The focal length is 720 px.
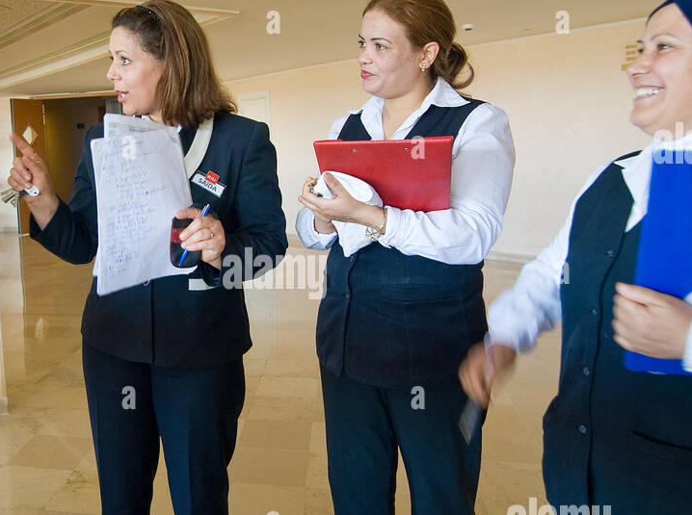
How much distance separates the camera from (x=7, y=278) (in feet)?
30.7

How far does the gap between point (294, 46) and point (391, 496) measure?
28.2 ft

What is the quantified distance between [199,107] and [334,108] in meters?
10.4

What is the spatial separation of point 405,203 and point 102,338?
0.87m

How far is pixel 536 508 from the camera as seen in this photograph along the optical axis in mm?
3186

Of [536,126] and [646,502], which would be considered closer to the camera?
[646,502]

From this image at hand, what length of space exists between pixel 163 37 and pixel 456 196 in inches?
32.8

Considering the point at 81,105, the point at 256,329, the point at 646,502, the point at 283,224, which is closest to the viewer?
the point at 646,502

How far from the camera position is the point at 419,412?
1.85m

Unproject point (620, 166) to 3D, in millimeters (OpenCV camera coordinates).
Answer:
(494, -162, 1380)

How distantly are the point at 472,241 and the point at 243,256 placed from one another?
0.57 meters

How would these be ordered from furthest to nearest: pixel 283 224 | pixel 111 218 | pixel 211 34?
pixel 211 34 > pixel 283 224 > pixel 111 218

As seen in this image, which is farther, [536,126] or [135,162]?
[536,126]

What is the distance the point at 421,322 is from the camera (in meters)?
1.82

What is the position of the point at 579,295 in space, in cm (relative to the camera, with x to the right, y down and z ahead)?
(42, 7, 134)

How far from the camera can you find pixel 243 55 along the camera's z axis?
1058 cm

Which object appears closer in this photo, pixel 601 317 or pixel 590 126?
pixel 601 317

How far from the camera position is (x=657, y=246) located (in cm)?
111

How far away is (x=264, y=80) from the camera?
45.5ft

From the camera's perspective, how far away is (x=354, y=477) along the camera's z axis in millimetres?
1983

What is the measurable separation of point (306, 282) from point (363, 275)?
298 inches

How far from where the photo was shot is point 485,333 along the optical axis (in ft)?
6.44

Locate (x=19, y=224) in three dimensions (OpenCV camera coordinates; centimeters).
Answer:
(-629, -64, 1332)
